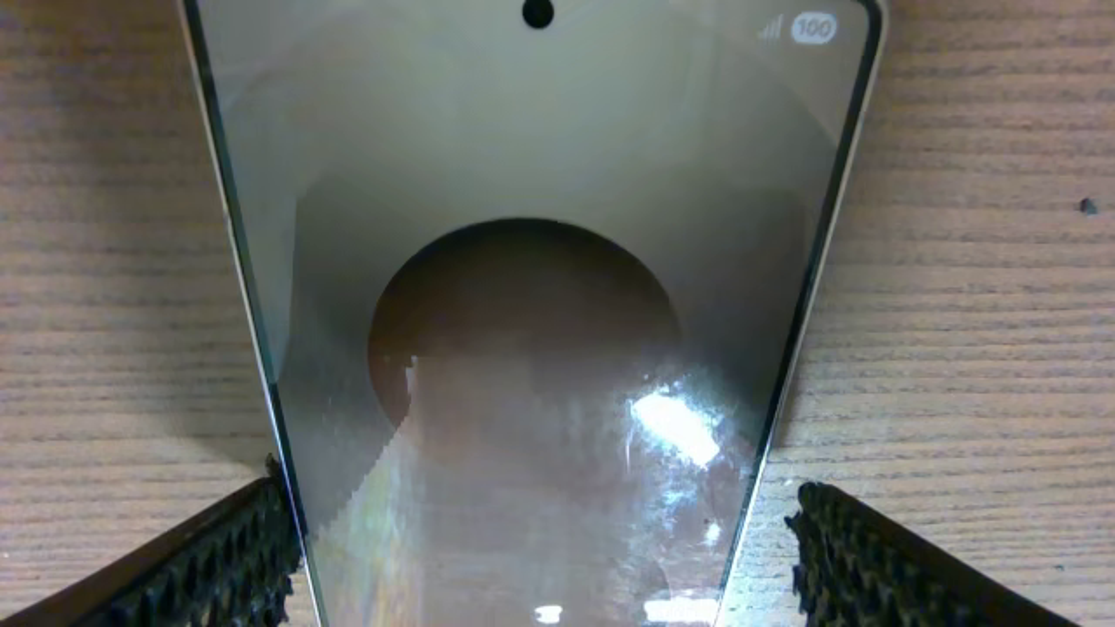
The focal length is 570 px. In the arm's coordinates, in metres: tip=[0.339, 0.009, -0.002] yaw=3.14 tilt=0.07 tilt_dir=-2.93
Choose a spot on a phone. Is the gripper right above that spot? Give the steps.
Phone: pixel (535, 175)
Spot straight below the gripper: (553, 483)
Error right in the image: about -0.002 m
Error up in the image: about 0.055 m
Image right, in the arm's axes = (cos(yaw), sin(yaw)) = (cos(3.14), sin(3.14)) = (-1.000, 0.002)
Image up, in the arm's axes = (-sin(yaw), cos(yaw)) = (-0.002, -1.000)
Move = error right * image right + error up * image up = -0.002 * (-1.000, 0.002) + 0.055 * (-0.002, -1.000) = (0.002, -0.055) m
New position = tip + move = (0.339, 0.009) + (0.002, -0.055) = (0.341, -0.046) m
Length of the move = sqrt(0.002^2 + (-0.055)^2) = 0.055 m
Lined up (within 0.02 m)? 0.055 >= 0.02, so no
